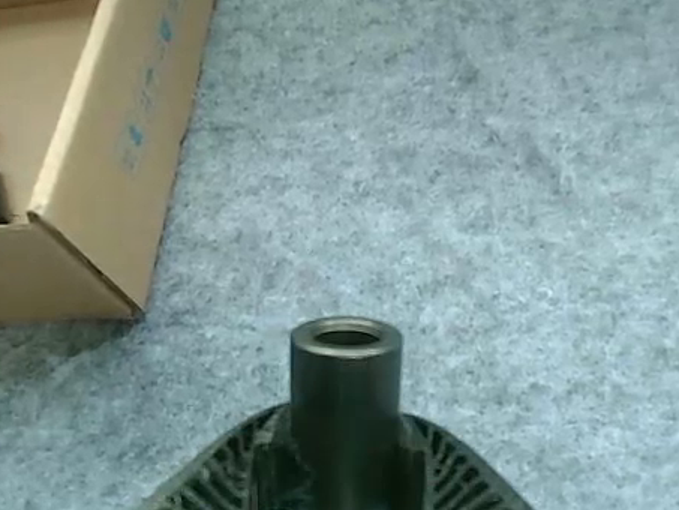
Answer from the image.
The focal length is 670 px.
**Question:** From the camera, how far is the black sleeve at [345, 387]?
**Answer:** It's 0.106 m away.

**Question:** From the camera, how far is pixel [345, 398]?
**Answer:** It's 0.106 m away.

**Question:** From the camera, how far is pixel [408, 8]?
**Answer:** It's 0.252 m away.

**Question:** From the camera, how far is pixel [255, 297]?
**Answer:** It's 0.204 m away.

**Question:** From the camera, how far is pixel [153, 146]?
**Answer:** It's 0.220 m away.

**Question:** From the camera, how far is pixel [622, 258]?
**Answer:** It's 0.182 m away.

